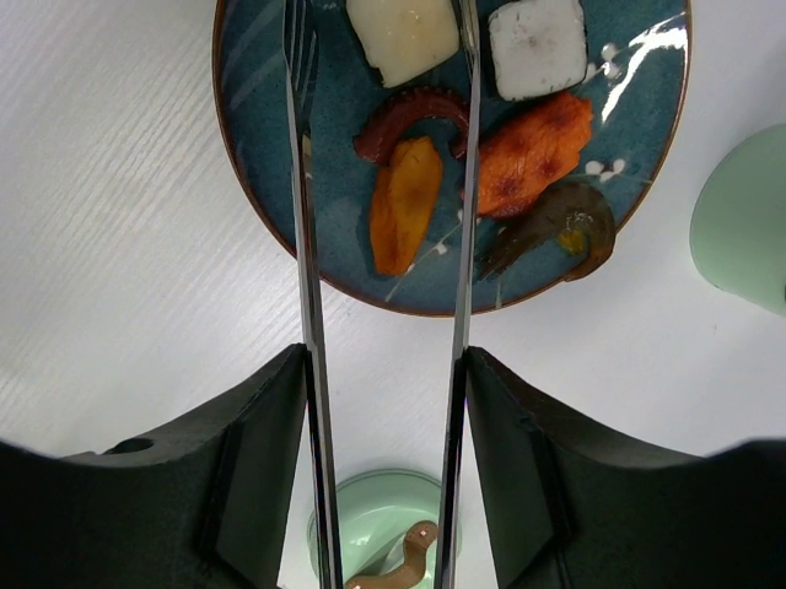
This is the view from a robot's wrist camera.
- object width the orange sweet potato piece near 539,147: 3.7 cm.
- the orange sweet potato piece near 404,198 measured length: 6.6 cm.
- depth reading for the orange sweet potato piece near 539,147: 22.7 cm.
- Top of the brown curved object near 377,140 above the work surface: 2.6 cm.
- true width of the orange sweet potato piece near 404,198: 3.0 cm.
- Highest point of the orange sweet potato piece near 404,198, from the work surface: 3.2 cm.
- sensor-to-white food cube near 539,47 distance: 20.6 cm.
